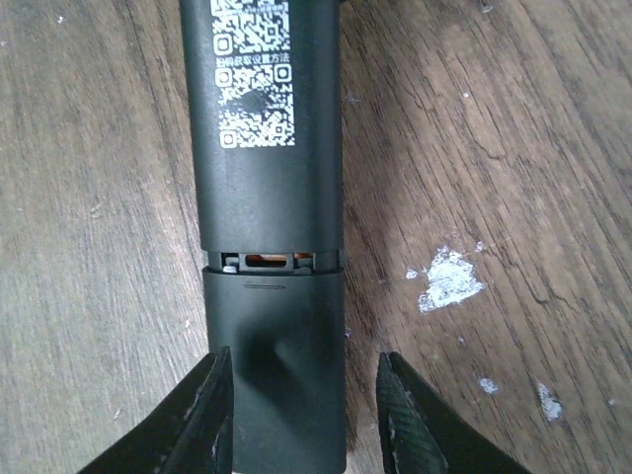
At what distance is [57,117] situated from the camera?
0.507 feet

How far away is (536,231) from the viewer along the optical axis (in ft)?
0.371

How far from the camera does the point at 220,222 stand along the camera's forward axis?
0.322ft

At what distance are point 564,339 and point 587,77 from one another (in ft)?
0.255

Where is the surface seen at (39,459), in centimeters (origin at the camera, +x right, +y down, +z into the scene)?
(-10.1, 8.2, 14.1)

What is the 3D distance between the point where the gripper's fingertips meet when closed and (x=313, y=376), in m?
0.007

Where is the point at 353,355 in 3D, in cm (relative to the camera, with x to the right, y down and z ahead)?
(1.2, 3.7, 12.1)

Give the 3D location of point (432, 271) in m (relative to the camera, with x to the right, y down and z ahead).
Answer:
(0.036, 0.011, 0.118)

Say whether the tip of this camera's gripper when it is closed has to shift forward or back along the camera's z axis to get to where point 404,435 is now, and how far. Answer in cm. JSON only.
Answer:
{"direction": "back", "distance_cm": 2.4}

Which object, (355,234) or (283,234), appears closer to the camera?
(283,234)

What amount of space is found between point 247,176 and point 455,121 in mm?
70

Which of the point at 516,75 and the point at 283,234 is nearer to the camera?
the point at 283,234

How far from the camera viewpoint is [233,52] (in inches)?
3.56

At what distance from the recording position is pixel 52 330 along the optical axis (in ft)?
0.477

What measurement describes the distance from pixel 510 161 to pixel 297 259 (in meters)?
0.072

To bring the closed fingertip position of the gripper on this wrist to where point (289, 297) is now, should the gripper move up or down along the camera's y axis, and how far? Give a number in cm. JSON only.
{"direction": "up", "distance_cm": 1.9}

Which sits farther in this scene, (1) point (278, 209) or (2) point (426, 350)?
(2) point (426, 350)

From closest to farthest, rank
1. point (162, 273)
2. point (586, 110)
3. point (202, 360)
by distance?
1. point (202, 360)
2. point (586, 110)
3. point (162, 273)

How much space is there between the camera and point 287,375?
0.330 ft

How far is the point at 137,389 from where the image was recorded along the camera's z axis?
0.445 feet

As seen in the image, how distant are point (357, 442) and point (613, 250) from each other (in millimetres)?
94

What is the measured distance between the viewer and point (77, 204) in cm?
14.8

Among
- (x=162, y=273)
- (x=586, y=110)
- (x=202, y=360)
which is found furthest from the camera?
(x=162, y=273)

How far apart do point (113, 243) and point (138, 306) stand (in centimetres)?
2.6

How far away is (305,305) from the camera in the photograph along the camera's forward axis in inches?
3.87

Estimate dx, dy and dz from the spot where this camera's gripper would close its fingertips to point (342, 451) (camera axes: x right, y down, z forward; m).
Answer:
(0.006, 0.027, 0.015)
